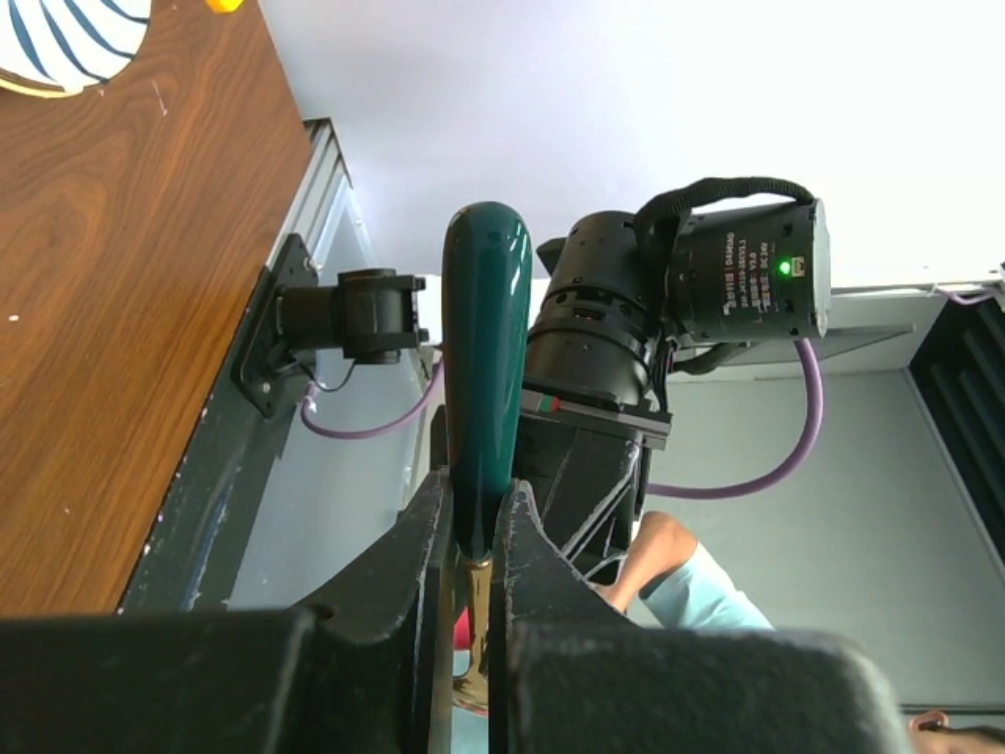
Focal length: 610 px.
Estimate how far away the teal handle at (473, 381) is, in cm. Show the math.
True size ≈ 1.4 cm
Edges: (445, 381), (522, 381)
Size in pixels = 522 − 445 = 77 px
Depth = focal length × true size / size in pixels = 610 × 1.4 / 77 = 11.1 cm
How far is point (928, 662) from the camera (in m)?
2.221
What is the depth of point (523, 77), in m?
0.714
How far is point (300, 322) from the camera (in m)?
0.585
